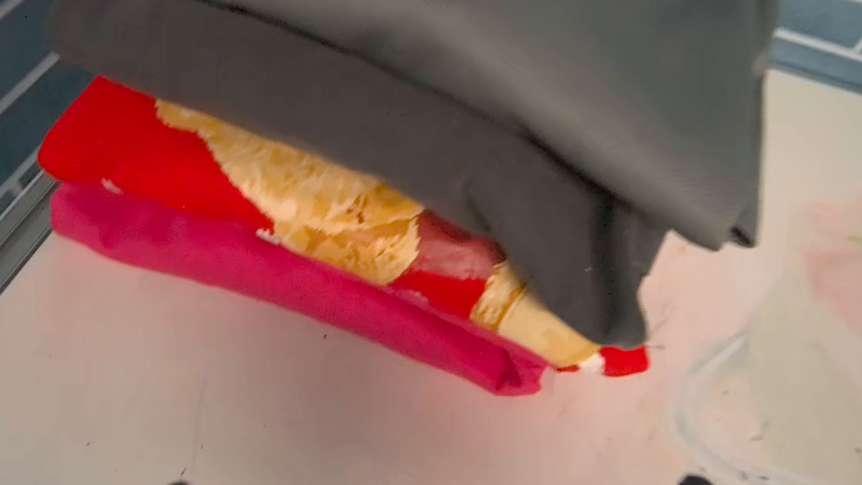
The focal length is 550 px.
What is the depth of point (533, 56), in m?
0.185
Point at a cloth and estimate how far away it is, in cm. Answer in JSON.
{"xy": [150, 236], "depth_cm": 24.2}
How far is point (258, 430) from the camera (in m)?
0.220
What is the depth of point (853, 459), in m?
0.255
